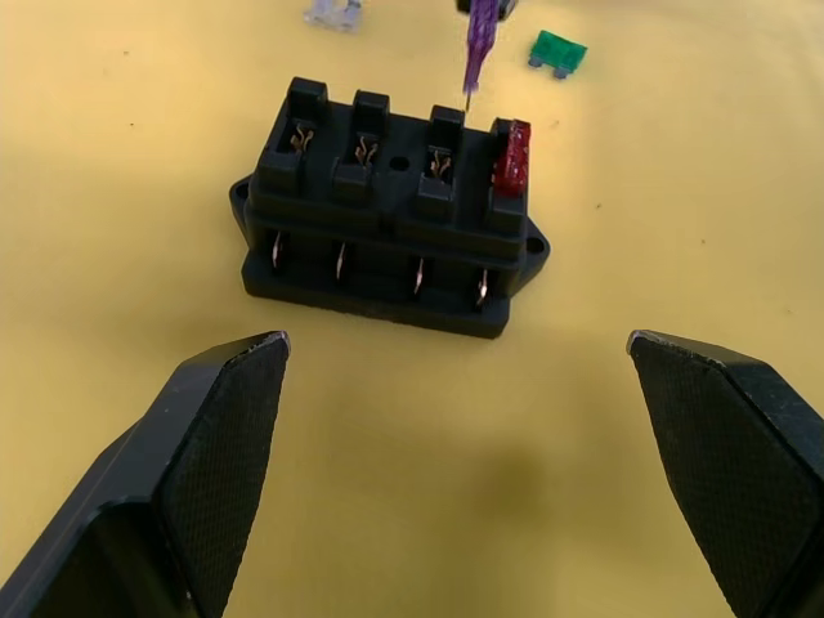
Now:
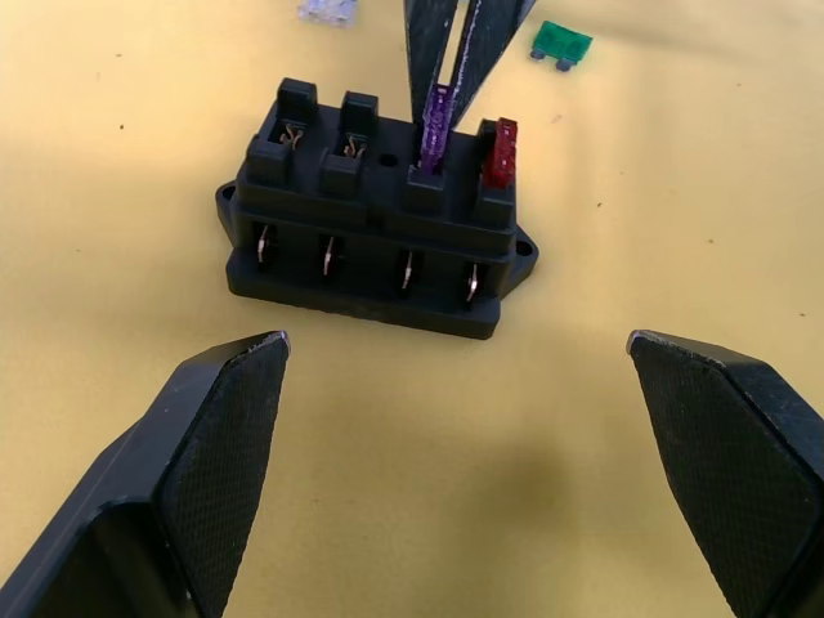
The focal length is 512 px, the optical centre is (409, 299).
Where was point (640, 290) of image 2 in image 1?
[638, 290]
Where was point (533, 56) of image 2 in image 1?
[531, 63]
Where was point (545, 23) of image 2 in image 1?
[542, 33]
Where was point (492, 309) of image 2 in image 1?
[501, 310]
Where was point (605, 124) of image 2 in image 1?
[602, 130]
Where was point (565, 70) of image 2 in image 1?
[562, 77]
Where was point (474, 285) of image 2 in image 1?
[484, 290]
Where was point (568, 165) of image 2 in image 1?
[567, 169]
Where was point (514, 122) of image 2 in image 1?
[527, 125]
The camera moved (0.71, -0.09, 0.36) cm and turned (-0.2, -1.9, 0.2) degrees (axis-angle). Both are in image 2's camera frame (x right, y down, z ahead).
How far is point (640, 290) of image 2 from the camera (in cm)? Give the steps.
Same point in image 1: (638, 290)
Lens distortion: small
With the camera's turn undone = (638, 290) rotated by (0.2, 1.9, -0.2) degrees = (659, 287)
Shift in x = 659 - 640 = 19 px
Pixels from centre = 659 - 409 = 250 px
Depth = (focal length * move right - pixels from centre * move ahead) / shift = (512 * 0.71 - 250 * 0.36) / 19 = (363.52 - 90) / 19 = 273.52 / 19 = 14.4 cm
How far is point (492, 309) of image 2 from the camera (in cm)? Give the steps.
Same point in image 1: (501, 310)
Lens distortion: small
With the camera's turn undone = (501, 310) rotated by (0.2, 1.9, -0.2) degrees = (519, 308)
Shift in x = 519 - 492 = 27 px
Pixels from centre = 519 - 409 = 110 px
Depth = (focal length * move right - pixels from centre * move ahead) / shift = (512 * 0.71 - 110 * 0.36) / 27 = (363.52 - 39.6) / 27 = 323.92 / 27 = 12.0 cm
